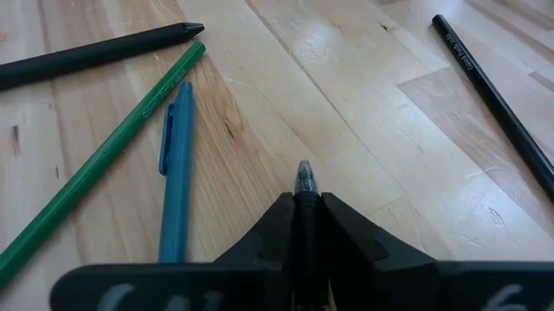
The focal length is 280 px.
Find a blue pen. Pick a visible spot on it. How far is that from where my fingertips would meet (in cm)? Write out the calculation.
Where the fingertips would meet: at (305, 206), depth: about 11.0 cm
Blue pen: at (174, 168), depth: about 9.1 cm
Forward = object depth - fingertip depth = 9.1 - 11.0 = -1.9 cm
Right of the fingertips: about -4.4 cm
Down from the fingertips: about -1.6 cm
Distance = sqrt(forward^2 + right^2 + down^2) = sqrt((-1.9)^2 + (-4.4)^2 + (-1.6)^2) = 5.1 cm
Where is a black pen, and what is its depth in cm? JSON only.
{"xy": [95, 53], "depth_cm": 11.1}
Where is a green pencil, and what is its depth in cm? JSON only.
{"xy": [103, 164], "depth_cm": 9.1}
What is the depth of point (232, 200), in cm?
9.2
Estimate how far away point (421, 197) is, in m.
0.100
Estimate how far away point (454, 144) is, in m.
0.115
